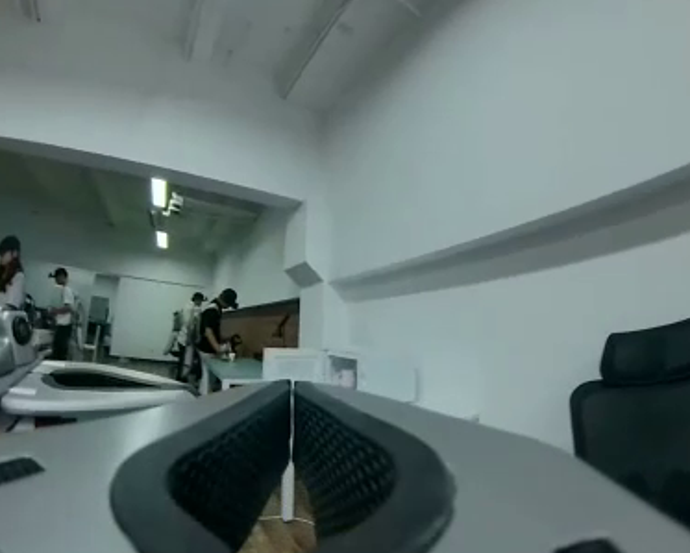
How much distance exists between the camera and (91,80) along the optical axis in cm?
124.5

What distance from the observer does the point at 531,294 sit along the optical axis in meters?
1.06

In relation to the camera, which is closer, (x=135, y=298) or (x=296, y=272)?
(x=296, y=272)

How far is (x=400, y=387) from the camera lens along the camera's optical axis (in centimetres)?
135.9

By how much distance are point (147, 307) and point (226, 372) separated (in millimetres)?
4098

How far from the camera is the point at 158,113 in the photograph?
5.129ft

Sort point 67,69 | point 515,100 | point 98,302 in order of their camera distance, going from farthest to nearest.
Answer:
point 98,302 > point 67,69 > point 515,100

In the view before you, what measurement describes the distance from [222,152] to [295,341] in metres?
1.70

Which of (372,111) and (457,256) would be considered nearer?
(457,256)

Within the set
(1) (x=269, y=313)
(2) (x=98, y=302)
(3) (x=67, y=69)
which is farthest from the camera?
(2) (x=98, y=302)

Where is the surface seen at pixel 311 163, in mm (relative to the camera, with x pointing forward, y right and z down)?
(2307, -276, -988)

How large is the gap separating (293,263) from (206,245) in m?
4.38

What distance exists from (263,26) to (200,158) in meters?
1.22

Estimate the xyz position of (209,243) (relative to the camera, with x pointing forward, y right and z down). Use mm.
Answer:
(5642, -2958, -703)

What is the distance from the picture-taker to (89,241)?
167.30 inches

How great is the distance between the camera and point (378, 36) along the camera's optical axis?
1.66m

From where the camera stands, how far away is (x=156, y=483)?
4.5cm

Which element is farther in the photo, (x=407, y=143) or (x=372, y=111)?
(x=372, y=111)

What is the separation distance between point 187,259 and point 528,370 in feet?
20.05

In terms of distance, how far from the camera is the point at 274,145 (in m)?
2.11

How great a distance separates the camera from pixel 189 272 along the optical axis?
17.976 ft

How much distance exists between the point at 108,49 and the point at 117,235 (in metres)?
4.50

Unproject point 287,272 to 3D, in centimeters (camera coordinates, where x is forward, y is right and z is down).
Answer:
(231.3, -47.9, -2.8)
